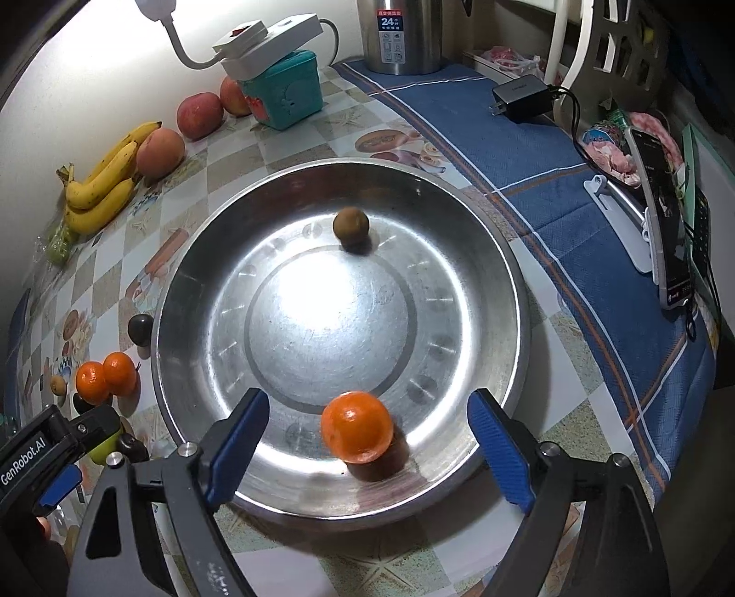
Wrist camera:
Question: Need depth of point (230, 137) from the camera. Answer in centimetres. No need to be exact. Spell it out.
Answer: Twenty-eight centimetres

Question: What is the direct line distance between the bowl near (515, 293) and point (167, 191) (centimetres)? No need to be exact. Spell it out.
Answer: Thirty-seven centimetres

Question: For the bowl near (515, 293) and point (465, 182), whose distance to the camera is larger?
Answer: Point (465, 182)

Question: Relative to the camera, is point (408, 415) farther off than point (196, 267)? True or false?
Answer: False

Question: What's the distance to point (167, 191) from the camera position (centimetres)? No need to be exact. Spell it out.
Answer: Twenty-five centimetres

Question: How far is point (346, 516) to point (147, 429) (centimetres)? No need to be exact. Spell it out.
Answer: Seventeen centimetres

Question: Depth to point (147, 429), please. Answer in centimetres. No need to be exact. Spell it out.
Answer: Sixteen centimetres

